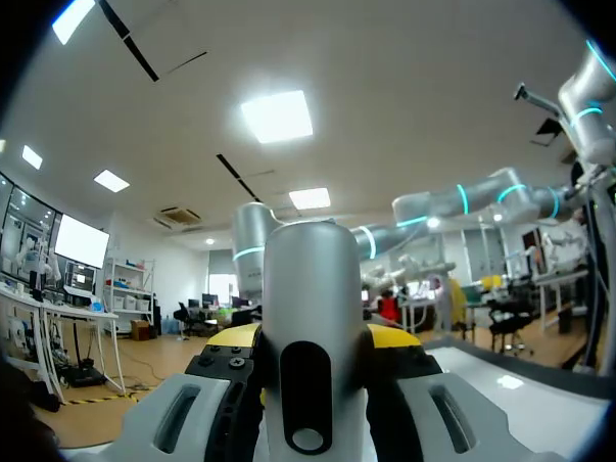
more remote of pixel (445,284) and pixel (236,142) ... pixel (236,142)
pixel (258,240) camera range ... 0.4m
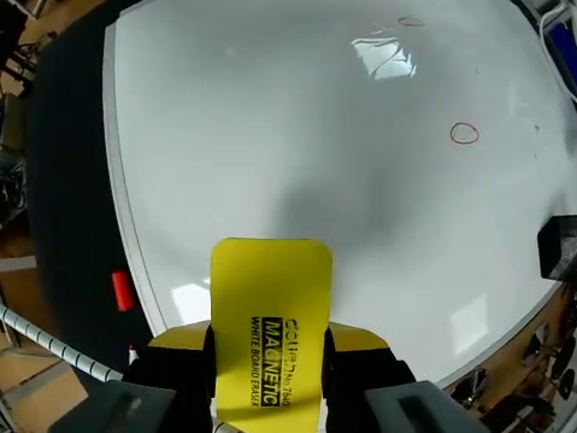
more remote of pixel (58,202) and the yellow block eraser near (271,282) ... pixel (58,202)
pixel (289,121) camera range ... 0.2m
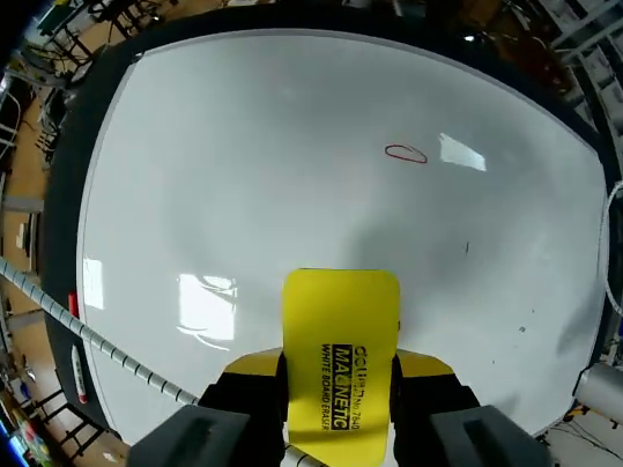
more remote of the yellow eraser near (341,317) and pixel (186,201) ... pixel (186,201)
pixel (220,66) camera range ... 0.2m
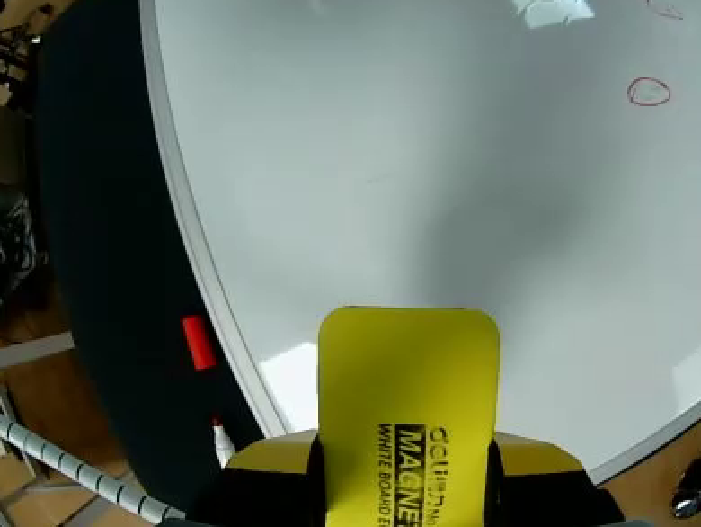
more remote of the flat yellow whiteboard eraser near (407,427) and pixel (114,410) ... pixel (114,410)
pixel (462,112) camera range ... 0.2m
